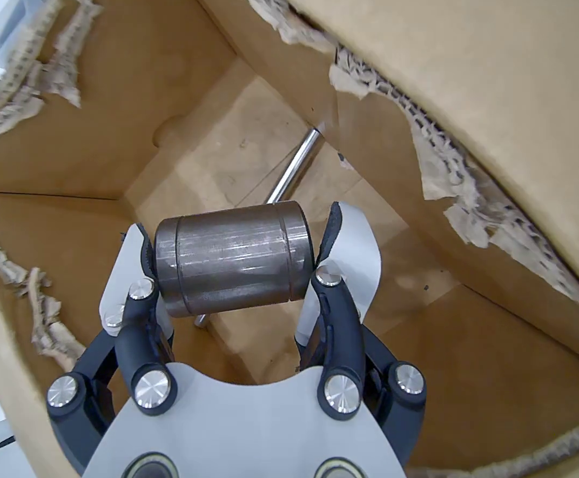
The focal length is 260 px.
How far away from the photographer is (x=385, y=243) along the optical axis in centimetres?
23.4

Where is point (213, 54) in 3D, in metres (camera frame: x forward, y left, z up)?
(0.213, 0.071, 0.167)

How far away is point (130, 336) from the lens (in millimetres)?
69

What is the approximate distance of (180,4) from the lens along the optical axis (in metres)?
0.153

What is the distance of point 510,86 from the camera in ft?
0.244

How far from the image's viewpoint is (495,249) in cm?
10.3

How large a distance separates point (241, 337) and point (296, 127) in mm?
216

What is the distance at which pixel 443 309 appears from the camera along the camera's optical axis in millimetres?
213

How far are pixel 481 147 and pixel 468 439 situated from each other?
0.120 meters

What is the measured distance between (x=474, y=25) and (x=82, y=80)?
0.720 ft

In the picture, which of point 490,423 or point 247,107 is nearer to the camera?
point 490,423

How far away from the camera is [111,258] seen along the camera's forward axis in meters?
0.226

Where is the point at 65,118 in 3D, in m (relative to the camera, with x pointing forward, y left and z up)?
(0.163, 0.168, 0.089)

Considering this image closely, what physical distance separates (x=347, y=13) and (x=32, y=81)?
7.50 inches

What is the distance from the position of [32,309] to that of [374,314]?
259 millimetres

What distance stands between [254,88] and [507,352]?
0.275 m

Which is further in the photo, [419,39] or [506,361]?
[506,361]

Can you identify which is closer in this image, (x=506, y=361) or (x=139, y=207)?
(x=506, y=361)

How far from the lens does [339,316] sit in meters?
0.081

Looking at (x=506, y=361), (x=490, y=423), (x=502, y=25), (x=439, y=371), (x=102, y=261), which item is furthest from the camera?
(x=102, y=261)

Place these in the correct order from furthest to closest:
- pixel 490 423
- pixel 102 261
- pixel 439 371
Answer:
pixel 102 261 → pixel 439 371 → pixel 490 423

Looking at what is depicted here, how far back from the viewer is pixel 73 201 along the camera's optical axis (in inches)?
9.11

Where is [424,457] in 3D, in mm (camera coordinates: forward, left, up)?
(123, -60, -98)
